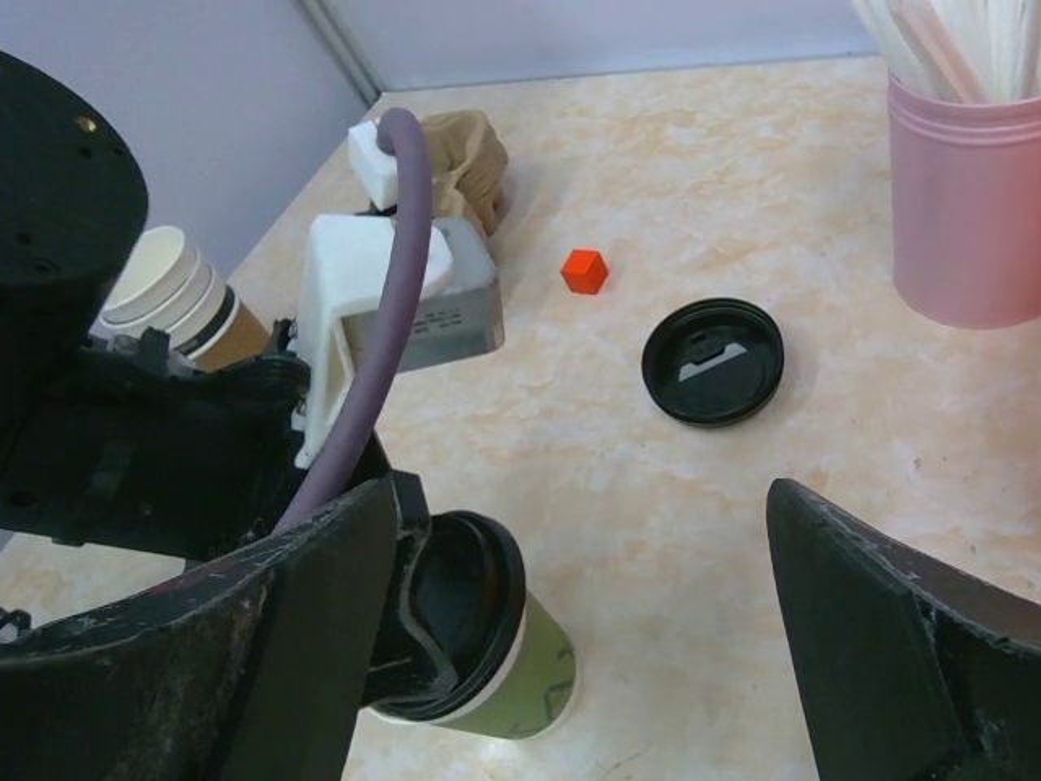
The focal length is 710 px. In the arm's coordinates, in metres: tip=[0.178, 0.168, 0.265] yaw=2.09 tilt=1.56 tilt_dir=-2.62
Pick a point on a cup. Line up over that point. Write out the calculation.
Cup: pixel (993, 163)
Going straight down, the gripper lands at: (769, 759)
Offset right in the image: about 0.166 m
Offset up in the image: about 0.226 m
Image right, in the arm's axes = (cos(yaw), sin(yaw)) = (cos(2.09), sin(2.09)) = (-0.496, 0.868)
Image up, in the arm's axes = (-sin(yaw), cos(yaw)) = (-0.868, -0.496)
Move = offset right * image right + offset up * image up = 0.166 * (-0.496, 0.868) + 0.226 * (-0.868, -0.496) = (-0.279, 0.032) m
Goal = tip + move = (0.178, 0.168) + (-0.279, 0.032) = (-0.101, 0.200) m
Distance to move = sqrt((-0.279)^2 + 0.032^2) = 0.281 m
Lined up before the move (within 0.02 m)? 0.281 >= 0.02, so no
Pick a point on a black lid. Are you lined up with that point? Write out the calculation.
Black lid: pixel (716, 350)
Going straight down, the gripper lands at: (769, 759)
Offset right in the image: about 0.007 m (measured in the arm's xy plane; from this camera angle, the point appears left of the landing spot)
Offset up in the image: about 0.244 m
Image right, in the arm's axes = (cos(yaw), sin(yaw)) = (cos(2.09), sin(2.09)) = (-0.496, 0.868)
Image up, in the arm's axes = (-sin(yaw), cos(yaw)) = (-0.868, -0.496)
Move = offset right * image right + offset up * image up = 0.007 * (-0.496, 0.868) + 0.244 * (-0.868, -0.496) = (-0.215, -0.115) m
Goal = tip + move = (0.178, 0.168) + (-0.215, -0.115) = (-0.037, 0.053) m
Distance to move = sqrt((-0.215)^2 + (-0.115)^2) = 0.244 m
Lined up (within 0.02 m)? 0.244 >= 0.02, so no
